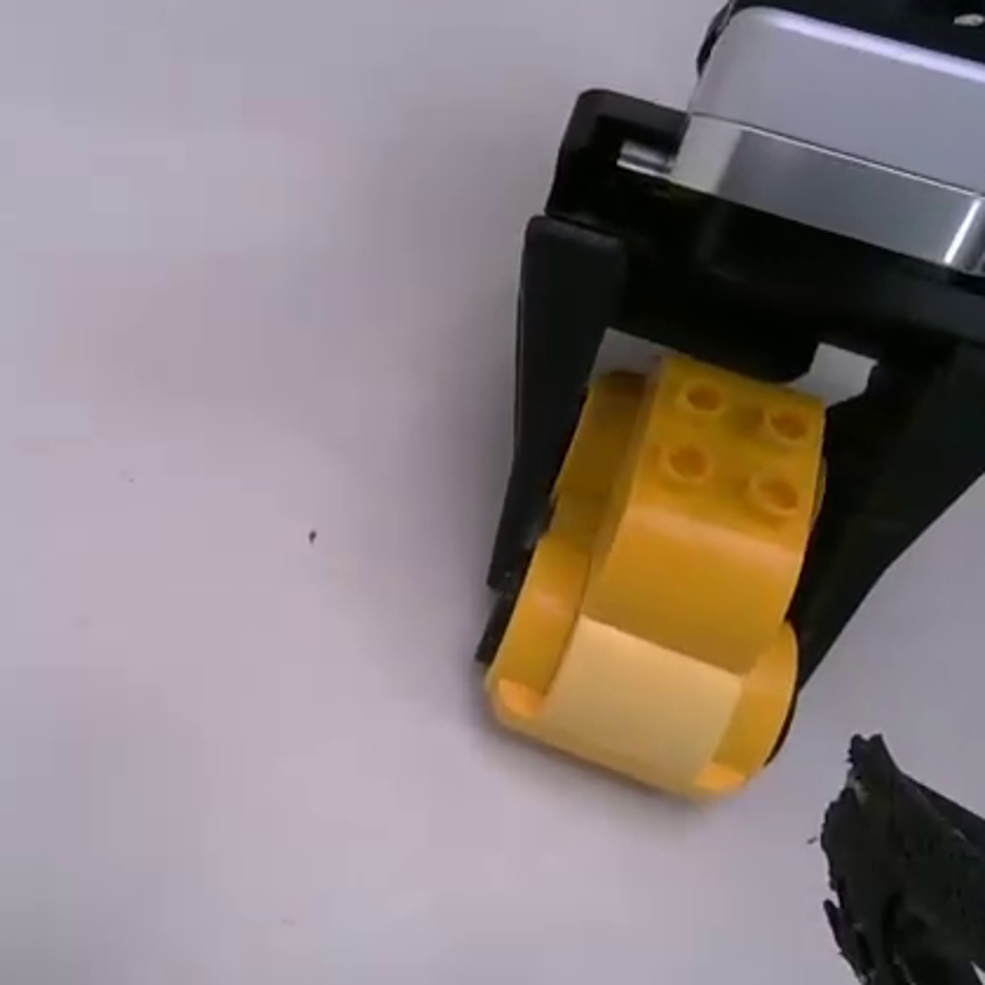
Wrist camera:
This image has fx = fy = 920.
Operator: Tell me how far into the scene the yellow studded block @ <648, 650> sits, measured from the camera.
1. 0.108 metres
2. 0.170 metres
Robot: 2
